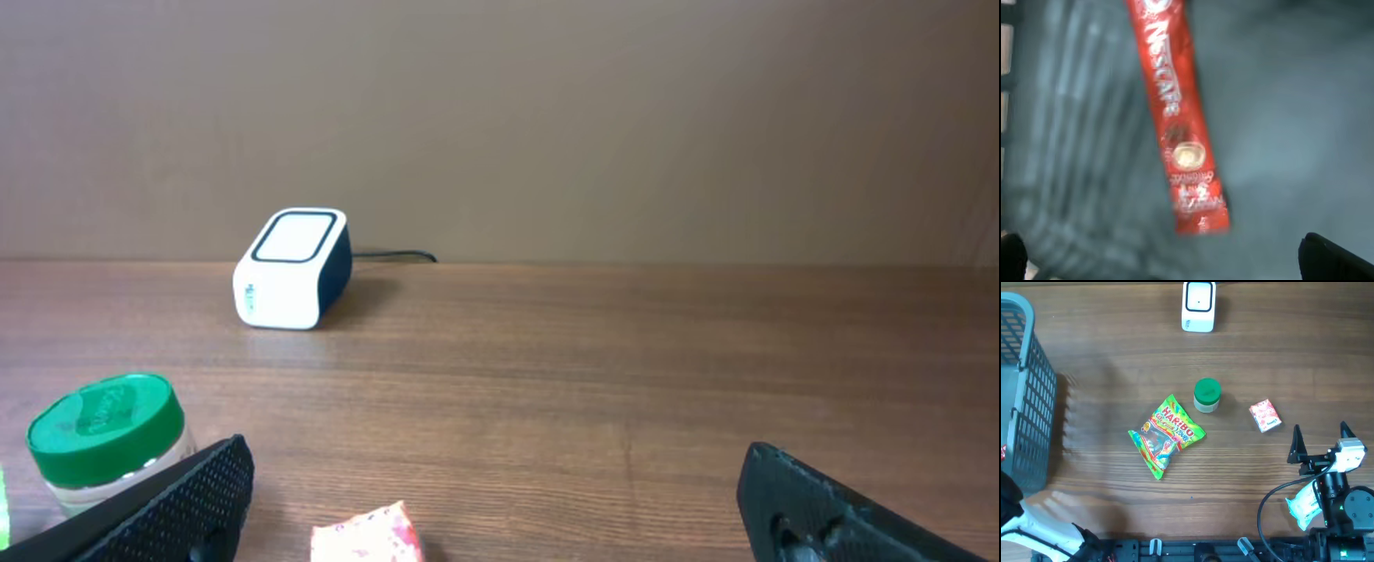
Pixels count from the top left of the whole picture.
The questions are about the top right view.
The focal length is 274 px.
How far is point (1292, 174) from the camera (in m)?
0.16
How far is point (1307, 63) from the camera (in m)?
0.14
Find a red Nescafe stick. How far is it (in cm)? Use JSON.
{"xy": [1182, 126], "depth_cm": 15.6}
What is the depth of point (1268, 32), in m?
0.14
